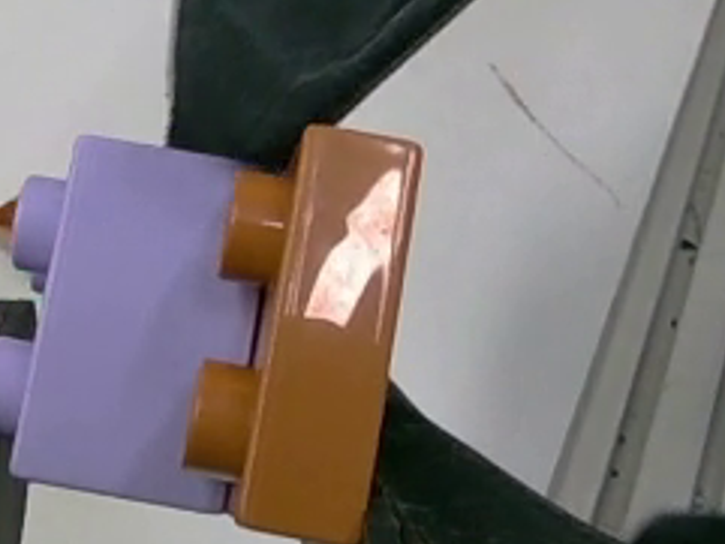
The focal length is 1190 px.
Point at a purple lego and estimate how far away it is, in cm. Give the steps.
Location: (121, 238)
Endpoints: (94, 492), (157, 149)
Apparent size = √((157 - 94)² + (492 - 149)²) = 349 px
Real size ≈ 3.1 cm
Depth = focal length · real size / apparent size = 1190 · 3.1 / 349 = 10.6 cm
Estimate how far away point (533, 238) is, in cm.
47.8
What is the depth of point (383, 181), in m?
0.097
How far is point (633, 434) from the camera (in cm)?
42.4
